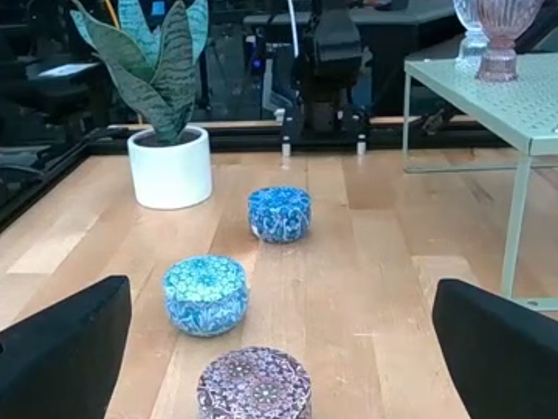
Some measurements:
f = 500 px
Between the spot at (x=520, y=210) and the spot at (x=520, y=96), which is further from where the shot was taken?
the spot at (x=520, y=96)
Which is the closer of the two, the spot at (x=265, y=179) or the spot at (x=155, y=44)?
the spot at (x=155, y=44)
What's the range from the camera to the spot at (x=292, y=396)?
26.6 centimeters
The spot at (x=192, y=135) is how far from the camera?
60.7 centimeters
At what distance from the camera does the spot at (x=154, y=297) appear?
41.7 centimeters
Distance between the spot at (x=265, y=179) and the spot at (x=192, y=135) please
11.5 centimeters
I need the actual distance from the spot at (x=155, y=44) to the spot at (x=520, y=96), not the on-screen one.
36.1 centimeters
